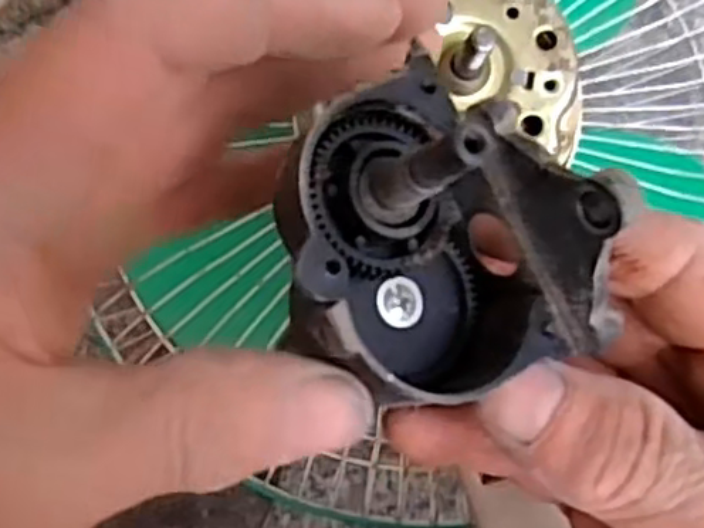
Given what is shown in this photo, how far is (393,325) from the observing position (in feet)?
0.550

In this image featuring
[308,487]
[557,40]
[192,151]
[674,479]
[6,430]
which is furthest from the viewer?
[308,487]

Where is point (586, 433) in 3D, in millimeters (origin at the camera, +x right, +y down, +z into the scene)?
(42, 30, 161)

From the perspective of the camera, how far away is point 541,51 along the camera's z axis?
11.24 inches

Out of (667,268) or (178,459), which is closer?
(178,459)

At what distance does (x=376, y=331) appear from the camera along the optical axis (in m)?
0.166

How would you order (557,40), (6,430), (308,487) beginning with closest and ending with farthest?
1. (6,430)
2. (557,40)
3. (308,487)

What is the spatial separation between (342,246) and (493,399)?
0.041m

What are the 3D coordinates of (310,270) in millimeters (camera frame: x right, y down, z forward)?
(-7, 1, 145)

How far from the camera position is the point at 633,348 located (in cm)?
19.4

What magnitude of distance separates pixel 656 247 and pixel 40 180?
4.42 inches

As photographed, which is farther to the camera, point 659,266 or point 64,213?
point 659,266

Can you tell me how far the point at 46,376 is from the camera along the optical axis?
0.445 ft

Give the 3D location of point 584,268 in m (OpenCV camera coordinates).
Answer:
(0.039, 0.001, 0.152)

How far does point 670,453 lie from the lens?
158 millimetres

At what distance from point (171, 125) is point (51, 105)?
0.117 ft

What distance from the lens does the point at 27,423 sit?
13.1 cm

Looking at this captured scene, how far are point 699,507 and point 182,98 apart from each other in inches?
4.49

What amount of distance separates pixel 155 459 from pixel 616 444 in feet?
0.262

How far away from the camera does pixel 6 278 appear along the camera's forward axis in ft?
0.442

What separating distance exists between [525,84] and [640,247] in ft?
0.406

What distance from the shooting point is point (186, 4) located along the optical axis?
5.35 inches

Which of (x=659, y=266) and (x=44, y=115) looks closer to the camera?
(x=44, y=115)
